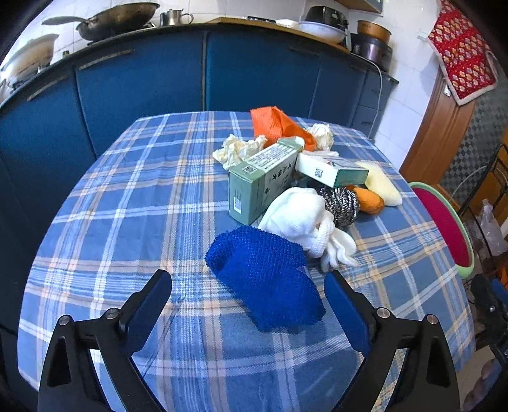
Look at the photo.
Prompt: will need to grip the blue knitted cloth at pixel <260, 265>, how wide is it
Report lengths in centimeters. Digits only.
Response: 5.3

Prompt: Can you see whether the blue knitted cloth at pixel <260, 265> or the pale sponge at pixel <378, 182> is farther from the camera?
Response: pale sponge

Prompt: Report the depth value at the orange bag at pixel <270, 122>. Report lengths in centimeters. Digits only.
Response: 22.5

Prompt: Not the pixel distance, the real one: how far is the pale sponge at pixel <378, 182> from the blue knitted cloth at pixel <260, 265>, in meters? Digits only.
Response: 0.216

